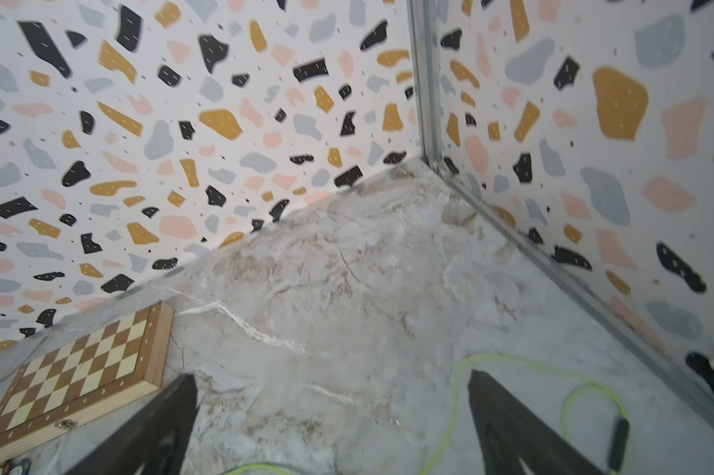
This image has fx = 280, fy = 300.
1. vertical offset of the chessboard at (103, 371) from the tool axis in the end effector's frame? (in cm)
24.2 down
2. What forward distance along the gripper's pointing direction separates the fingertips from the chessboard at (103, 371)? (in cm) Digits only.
19.3
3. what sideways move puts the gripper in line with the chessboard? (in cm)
31.5 left
